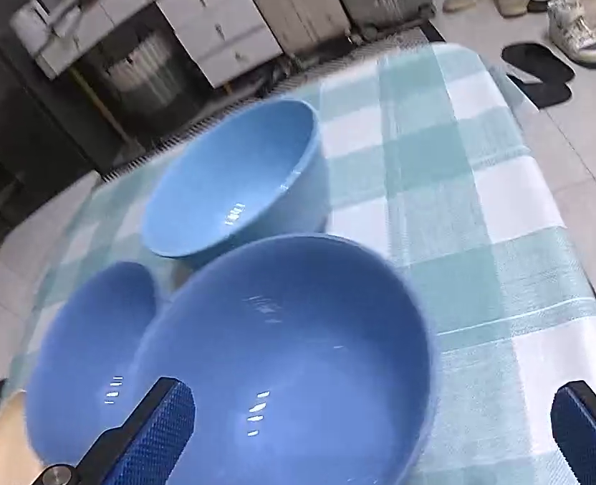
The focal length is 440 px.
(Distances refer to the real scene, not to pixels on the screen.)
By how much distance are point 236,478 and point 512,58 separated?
1.29 metres

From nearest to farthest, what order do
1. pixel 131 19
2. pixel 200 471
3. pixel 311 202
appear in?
1. pixel 200 471
2. pixel 311 202
3. pixel 131 19

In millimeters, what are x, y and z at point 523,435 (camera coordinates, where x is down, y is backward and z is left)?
(103, -196, -117)

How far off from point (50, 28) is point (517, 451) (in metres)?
2.18

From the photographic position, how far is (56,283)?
59.3 centimetres

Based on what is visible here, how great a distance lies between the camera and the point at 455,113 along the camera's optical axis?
38.9 cm

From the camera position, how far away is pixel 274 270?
10.26 inches

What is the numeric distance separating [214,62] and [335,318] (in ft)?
5.71

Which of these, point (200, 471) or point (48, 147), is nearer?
point (200, 471)

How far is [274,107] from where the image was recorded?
0.38m

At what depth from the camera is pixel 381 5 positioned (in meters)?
1.51

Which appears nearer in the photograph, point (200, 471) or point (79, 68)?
point (200, 471)

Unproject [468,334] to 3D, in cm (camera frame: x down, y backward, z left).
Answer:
(5.6, -25.0, -10.3)

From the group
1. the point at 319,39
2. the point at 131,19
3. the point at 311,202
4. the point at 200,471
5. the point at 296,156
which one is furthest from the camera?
the point at 131,19

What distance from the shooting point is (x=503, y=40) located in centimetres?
122.5

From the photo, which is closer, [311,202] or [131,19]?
[311,202]

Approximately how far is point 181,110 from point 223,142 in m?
1.66

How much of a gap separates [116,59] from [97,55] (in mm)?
271

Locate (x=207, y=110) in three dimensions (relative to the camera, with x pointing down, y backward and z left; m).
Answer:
(-0.597, -1.931, 0.427)

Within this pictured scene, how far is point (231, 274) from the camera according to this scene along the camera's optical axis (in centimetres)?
26.4

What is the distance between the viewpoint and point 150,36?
172.5 cm

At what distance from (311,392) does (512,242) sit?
16.6cm

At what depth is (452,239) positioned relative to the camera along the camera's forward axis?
0.30m
